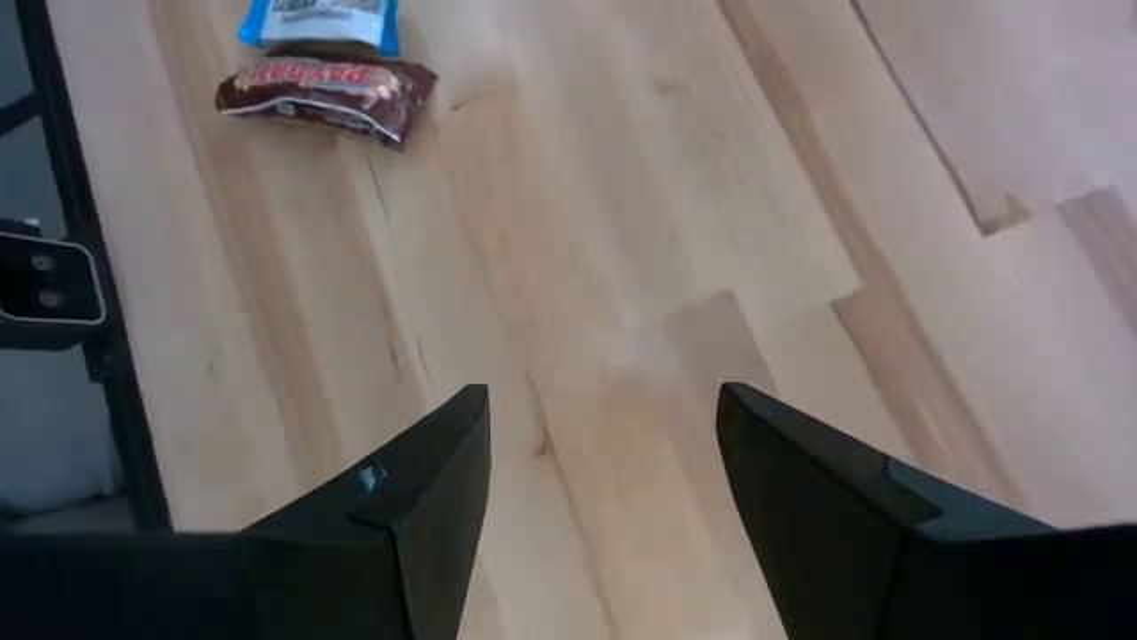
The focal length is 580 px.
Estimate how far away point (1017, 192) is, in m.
0.20
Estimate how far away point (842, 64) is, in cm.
22.2
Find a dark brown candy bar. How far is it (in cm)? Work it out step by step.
Position in the image: (352, 91)
Opposite edges: (319, 123), (333, 54)
Span in the image = sqrt((333 - 319)^2 + (123 - 54)^2) = 70 px
Physical span: about 3.2 cm
Distance from the camera = focal length * physical span / span in the image = 580 * 3.2 / 70 = 26.5 cm
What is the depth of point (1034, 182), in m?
0.20
